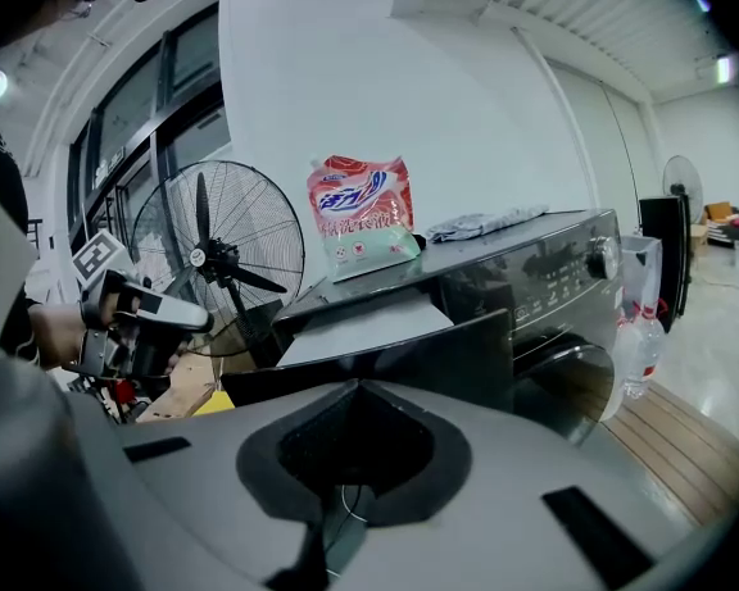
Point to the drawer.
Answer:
(371, 330)

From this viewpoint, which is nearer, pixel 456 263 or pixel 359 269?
pixel 456 263

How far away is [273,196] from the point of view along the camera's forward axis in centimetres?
67.3

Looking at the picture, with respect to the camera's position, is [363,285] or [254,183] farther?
[254,183]

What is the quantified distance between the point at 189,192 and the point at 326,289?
0.87m

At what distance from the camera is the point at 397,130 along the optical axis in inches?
31.61

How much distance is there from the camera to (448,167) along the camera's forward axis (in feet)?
2.85

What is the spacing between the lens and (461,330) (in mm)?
114

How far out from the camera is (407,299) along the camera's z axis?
21.7 centimetres

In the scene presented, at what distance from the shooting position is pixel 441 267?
206 millimetres

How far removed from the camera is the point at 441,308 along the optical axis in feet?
0.67

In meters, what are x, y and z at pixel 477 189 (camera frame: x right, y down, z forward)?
(0.596, -0.574, 0.904)

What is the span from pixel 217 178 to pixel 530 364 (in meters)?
1.08

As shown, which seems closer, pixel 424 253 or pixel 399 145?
pixel 424 253

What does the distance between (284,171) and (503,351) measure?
1.10 m

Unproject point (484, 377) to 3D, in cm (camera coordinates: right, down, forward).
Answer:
(7.8, 5.6, 11.7)

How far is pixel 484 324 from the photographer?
0.11m

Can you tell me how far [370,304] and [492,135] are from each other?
1323mm
